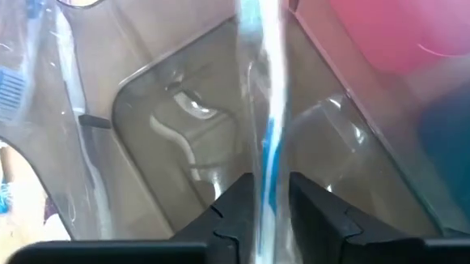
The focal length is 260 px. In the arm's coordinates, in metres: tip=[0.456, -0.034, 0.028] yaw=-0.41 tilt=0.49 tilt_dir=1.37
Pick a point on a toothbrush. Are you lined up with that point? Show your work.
Toothbrush: at (13, 79)
Going straight down, the gripper lands at: (278, 183)
Offset right in the image ≈ -0.150 m
Offset up in the image ≈ 0.057 m
Image right, in the arm's axes = (cos(yaw), sin(yaw)) = (cos(-0.41), sin(-0.41)) = (0.917, -0.399)
Image up, in the arm's axes = (-sin(yaw), cos(yaw)) = (0.399, 0.917)
Move = offset right * image right + offset up * image up = -0.150 * (0.917, -0.399) + 0.057 * (0.399, 0.917) = (-0.115, 0.112) m
Goal = tip + move = (0.456, -0.034) + (-0.115, 0.112) = (0.341, 0.078) m
Length of the move = sqrt((-0.115)^2 + 0.112^2) = 0.161 m
Lined up (within 0.02 m)? 0.161 >= 0.02, so no
